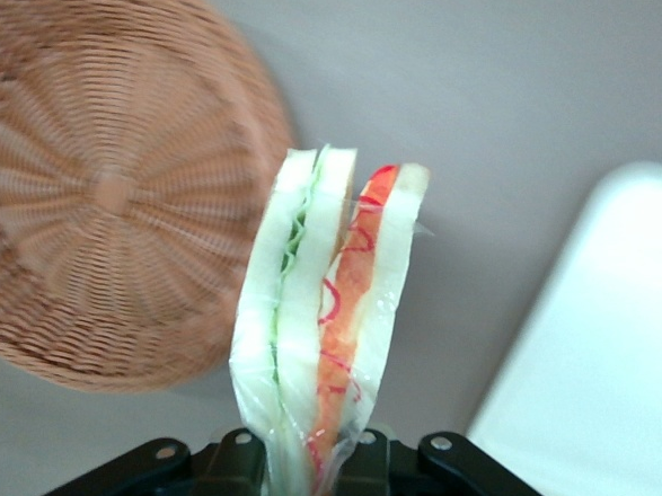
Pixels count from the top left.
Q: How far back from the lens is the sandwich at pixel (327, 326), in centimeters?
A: 11.8 cm
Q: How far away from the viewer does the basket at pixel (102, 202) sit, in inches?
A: 13.2 in
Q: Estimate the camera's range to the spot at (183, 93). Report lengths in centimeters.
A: 31.2 cm
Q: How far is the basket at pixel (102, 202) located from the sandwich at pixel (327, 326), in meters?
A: 0.283 m
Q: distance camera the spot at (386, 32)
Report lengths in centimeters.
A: 29.6 cm
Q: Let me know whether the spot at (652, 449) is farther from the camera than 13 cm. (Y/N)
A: Y
